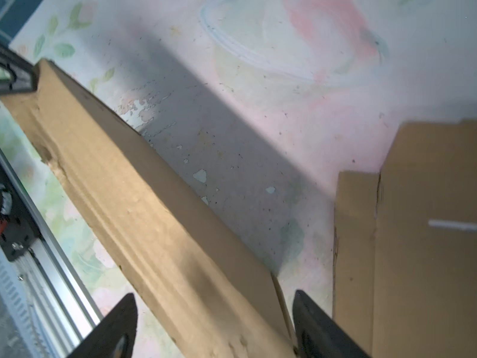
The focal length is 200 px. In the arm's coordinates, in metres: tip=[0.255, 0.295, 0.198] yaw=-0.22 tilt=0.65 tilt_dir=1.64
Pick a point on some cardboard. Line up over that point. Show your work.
Cardboard: at (205, 287)
Spot straight below the gripper: (217, 287)
Gap right in the picture ≈ -0.007 m
Gap up in the picture ≈ -0.001 m
Picture right, in the arm's axes = (cos(yaw), sin(yaw)) = (cos(-0.22), sin(-0.22)) = (0.976, -0.218)
Picture up, in the arm's axes = (-sin(yaw), cos(yaw)) = (0.218, 0.976)
Move = gap right × picture right + gap up × picture up = -0.007 × (0.976, -0.218) + (-0.001) × (0.218, 0.976) = (-0.007, 0.001) m
Target = tip + move = (0.255, 0.295) + (-0.007, 0.001) = (0.248, 0.296) m
Length of the move = √((-0.007)² + 0.001²) = 0.007 m
Lined up already (within 0.02 m)? 0.007 < 0.02, so yes
